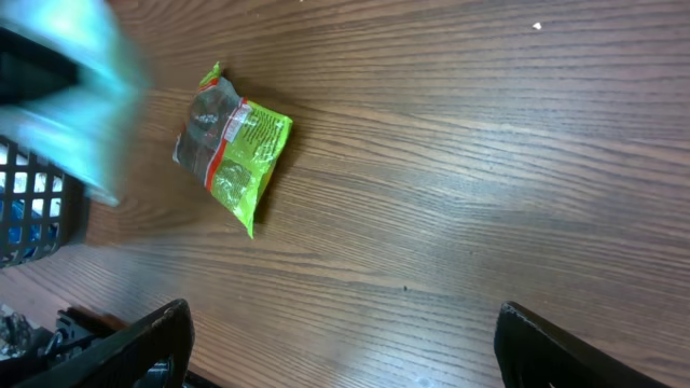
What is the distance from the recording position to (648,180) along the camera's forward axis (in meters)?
0.274

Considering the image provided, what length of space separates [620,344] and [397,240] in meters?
0.200

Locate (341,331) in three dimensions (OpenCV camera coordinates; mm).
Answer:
(0, 151, 379)

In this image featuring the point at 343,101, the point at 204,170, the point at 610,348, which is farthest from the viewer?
the point at 204,170

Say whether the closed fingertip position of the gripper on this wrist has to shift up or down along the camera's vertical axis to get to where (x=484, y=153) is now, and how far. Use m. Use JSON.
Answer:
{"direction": "up", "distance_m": 0.071}

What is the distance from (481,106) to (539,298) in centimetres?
17.9

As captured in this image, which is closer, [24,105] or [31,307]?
[24,105]

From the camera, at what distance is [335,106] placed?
0.382m

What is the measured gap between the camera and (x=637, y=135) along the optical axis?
0.907 ft

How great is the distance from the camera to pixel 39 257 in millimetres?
502

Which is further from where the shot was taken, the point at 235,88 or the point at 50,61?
the point at 235,88

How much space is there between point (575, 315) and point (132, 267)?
0.553 m

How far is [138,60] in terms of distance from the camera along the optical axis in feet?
1.667

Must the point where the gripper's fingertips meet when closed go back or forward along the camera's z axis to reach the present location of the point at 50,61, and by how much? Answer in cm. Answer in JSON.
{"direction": "forward", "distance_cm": 10.7}

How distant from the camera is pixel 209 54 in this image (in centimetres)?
45.4

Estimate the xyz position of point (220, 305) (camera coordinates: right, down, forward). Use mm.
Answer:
(-155, 145, 446)

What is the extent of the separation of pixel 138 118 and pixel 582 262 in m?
0.570

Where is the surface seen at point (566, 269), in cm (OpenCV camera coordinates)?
(19.2, 6.6, 29.6)

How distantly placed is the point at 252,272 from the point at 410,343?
20.0 cm

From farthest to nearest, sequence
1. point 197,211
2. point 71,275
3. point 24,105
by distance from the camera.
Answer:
1. point 71,275
2. point 197,211
3. point 24,105

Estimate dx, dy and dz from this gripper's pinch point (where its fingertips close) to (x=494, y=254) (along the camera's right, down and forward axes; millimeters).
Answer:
(140, 22, 224)

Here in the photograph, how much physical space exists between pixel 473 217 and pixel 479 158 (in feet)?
0.178

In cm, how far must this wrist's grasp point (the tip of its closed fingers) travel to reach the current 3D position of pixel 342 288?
29.2

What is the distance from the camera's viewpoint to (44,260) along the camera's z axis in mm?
603

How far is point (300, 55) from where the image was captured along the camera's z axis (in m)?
0.400

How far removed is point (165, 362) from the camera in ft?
0.270

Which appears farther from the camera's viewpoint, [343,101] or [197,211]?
[197,211]
